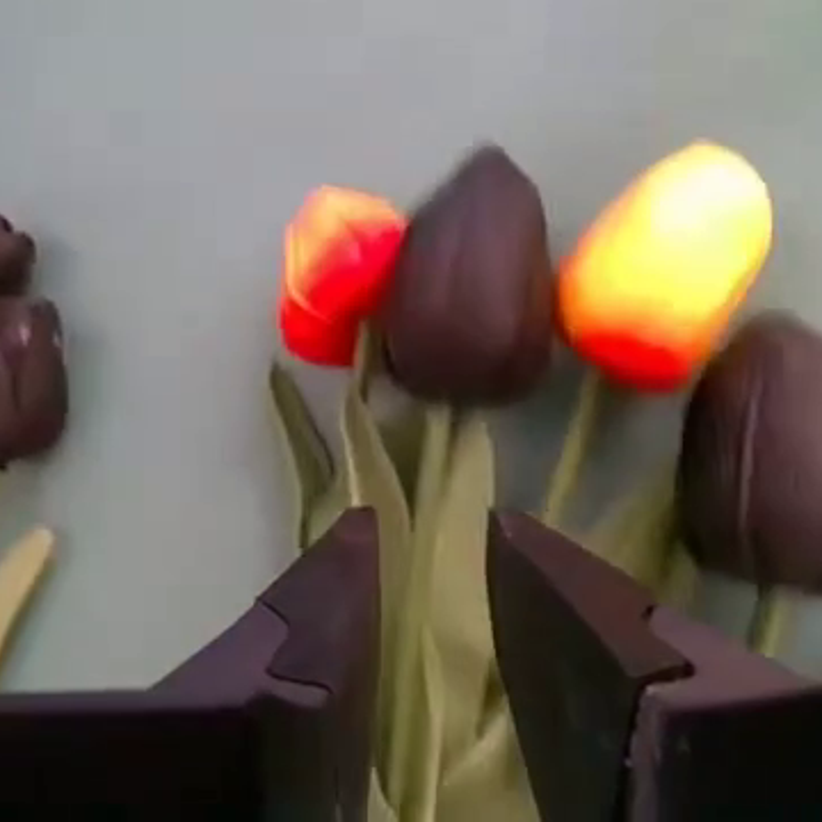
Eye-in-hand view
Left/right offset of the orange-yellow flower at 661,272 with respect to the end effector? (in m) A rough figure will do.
right by 0.04 m
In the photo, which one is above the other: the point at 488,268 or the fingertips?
the point at 488,268
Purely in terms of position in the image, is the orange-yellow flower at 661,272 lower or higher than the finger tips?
higher
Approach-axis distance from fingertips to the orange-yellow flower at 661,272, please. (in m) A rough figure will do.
0.03 m
